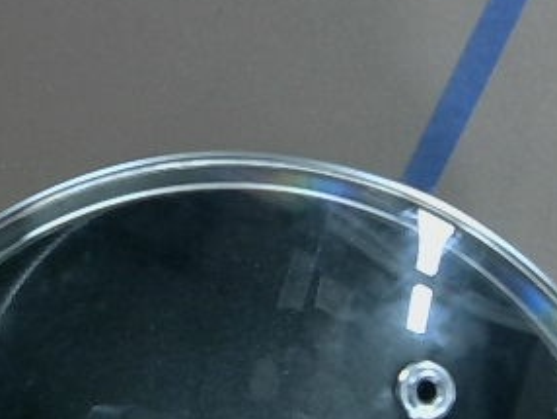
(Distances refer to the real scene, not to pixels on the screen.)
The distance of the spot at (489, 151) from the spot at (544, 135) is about 1.6 cm.
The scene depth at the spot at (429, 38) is 25.7 cm.
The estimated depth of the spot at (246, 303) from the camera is 23.6 cm.
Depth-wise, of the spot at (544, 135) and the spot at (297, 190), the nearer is the spot at (297, 190).
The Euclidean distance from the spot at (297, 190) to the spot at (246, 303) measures 3.9 cm.
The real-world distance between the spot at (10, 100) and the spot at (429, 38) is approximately 12.0 cm.
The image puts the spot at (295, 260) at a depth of 23.4 cm.
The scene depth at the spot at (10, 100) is 25.2 cm.
